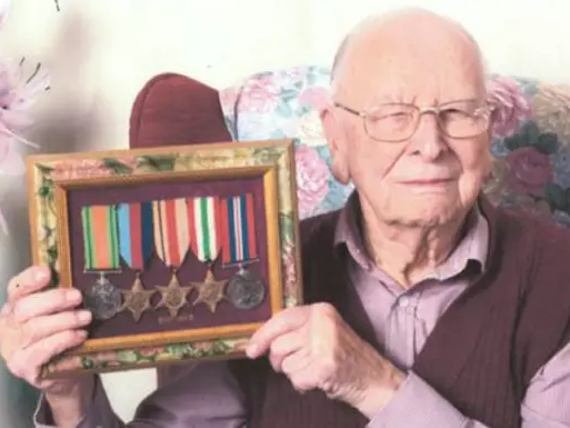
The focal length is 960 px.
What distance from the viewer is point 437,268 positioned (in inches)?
51.9

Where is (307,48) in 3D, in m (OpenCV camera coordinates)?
(0.05, -0.35, 2.00)

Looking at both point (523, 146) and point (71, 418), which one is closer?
point (71, 418)

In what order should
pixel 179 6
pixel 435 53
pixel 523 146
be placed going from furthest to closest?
pixel 179 6, pixel 523 146, pixel 435 53

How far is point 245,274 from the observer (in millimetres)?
1172

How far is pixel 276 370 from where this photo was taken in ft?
4.03

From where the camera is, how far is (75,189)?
44.2 inches

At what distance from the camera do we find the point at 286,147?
1147 mm

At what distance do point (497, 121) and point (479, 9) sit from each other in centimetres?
45

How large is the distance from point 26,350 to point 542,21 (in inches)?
48.5

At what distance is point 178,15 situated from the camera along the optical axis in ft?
6.13

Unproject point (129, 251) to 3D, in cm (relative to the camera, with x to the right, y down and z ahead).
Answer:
(-19, 4, 115)

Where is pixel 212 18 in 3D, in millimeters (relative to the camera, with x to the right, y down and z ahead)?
(-143, -386, 1898)

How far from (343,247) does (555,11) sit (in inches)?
31.9

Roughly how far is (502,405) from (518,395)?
33mm

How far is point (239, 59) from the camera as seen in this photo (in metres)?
1.93

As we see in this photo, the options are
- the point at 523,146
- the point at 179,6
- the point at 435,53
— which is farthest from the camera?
the point at 179,6

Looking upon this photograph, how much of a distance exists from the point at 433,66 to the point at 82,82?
793 millimetres

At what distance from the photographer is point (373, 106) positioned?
1216 millimetres

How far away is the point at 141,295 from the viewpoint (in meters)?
1.15

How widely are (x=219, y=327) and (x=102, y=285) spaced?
15cm
